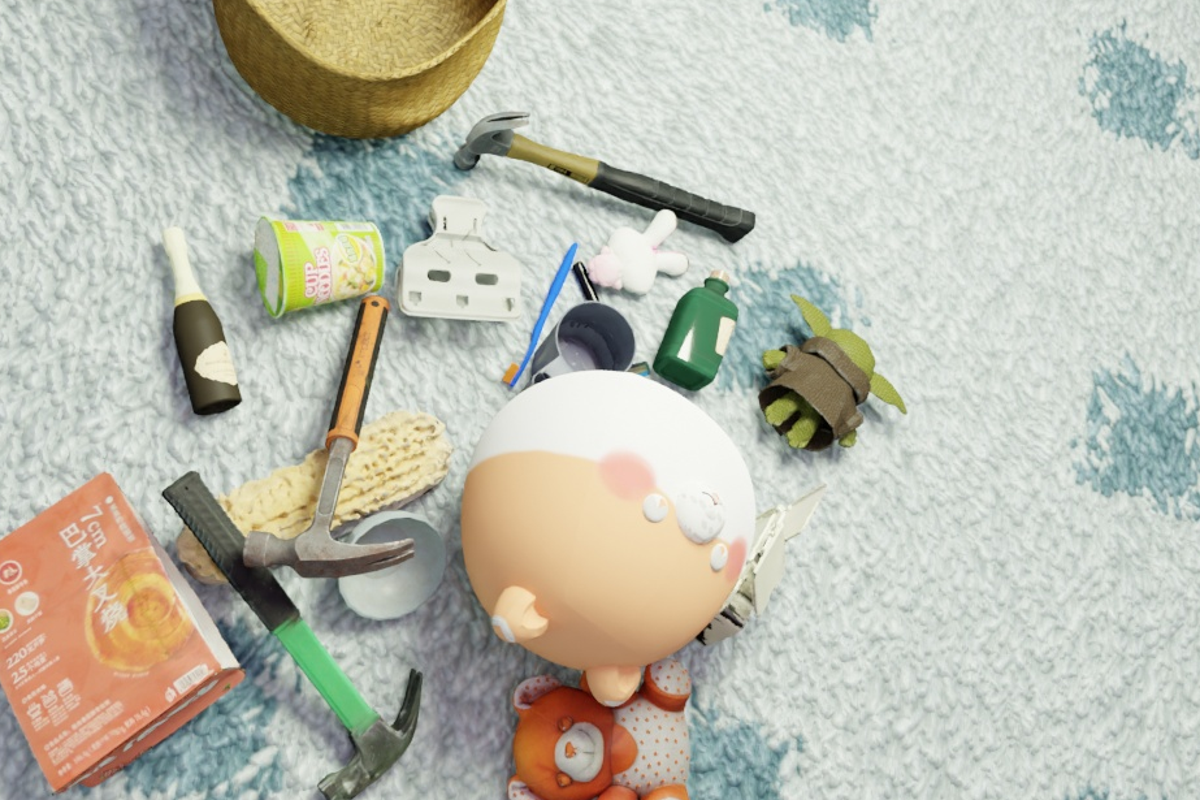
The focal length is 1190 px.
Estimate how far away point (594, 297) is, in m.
1.26
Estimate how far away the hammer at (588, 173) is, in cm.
128.7
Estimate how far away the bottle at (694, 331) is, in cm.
128.2
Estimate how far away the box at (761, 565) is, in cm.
115.1
